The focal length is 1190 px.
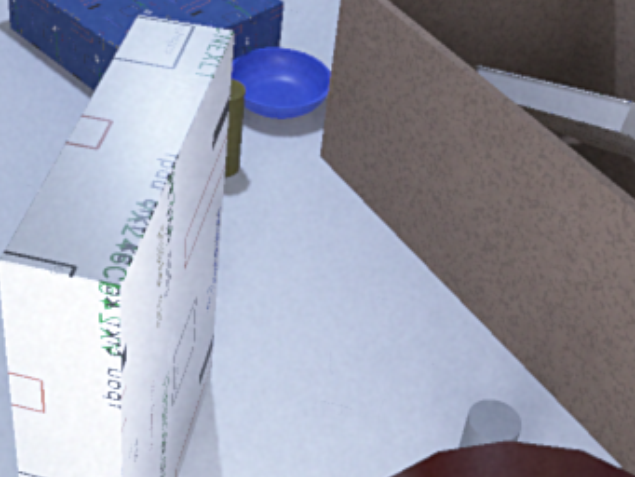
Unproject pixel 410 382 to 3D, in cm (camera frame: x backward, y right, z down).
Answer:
(-80.5, 6.0, 9.5)

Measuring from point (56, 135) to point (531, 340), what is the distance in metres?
0.414

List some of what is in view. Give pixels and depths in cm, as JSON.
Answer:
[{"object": "bowl", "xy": [282, 82], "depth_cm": 104.0}, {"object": "book", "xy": [632, 131], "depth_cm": 79.4}, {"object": "box", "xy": [116, 319], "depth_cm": 47.5}]

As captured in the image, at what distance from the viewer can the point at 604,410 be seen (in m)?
0.771

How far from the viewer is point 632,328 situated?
72.5 centimetres

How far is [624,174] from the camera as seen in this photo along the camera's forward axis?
0.992 metres

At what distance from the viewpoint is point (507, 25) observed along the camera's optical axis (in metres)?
0.992

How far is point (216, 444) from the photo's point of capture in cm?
74.9

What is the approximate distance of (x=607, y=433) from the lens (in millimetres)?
775

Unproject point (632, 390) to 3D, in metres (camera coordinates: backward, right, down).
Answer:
(-0.742, 0.185, 0.090)

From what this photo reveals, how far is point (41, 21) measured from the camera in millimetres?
1023

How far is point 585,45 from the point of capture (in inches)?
41.34
